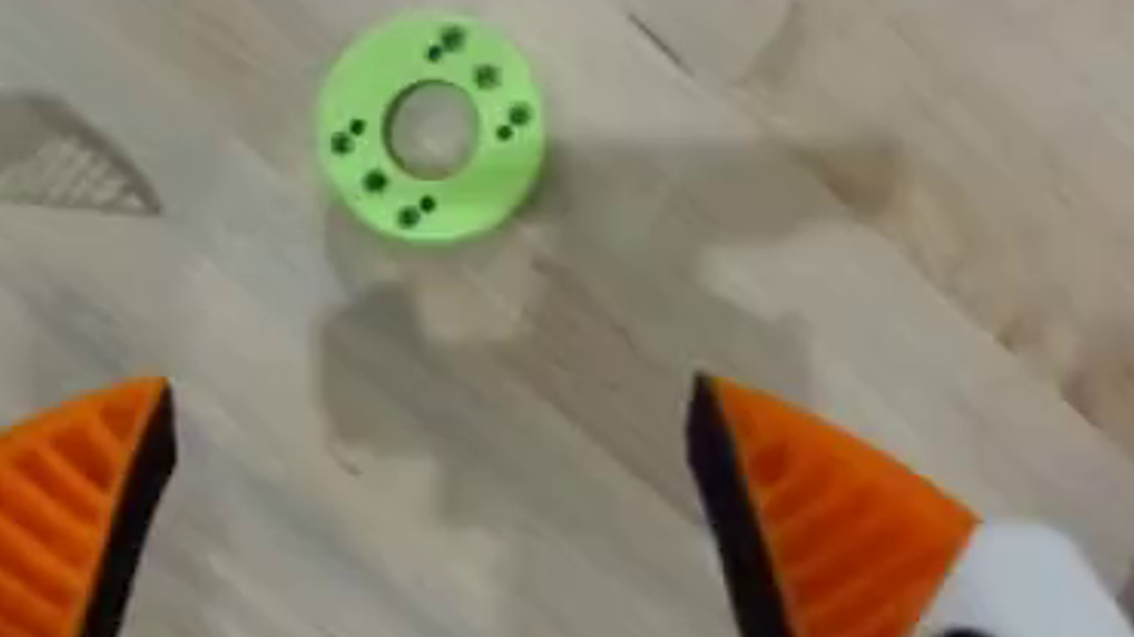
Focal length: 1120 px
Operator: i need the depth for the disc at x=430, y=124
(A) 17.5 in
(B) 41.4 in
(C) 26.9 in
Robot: A
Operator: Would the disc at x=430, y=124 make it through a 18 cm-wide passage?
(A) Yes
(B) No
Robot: A
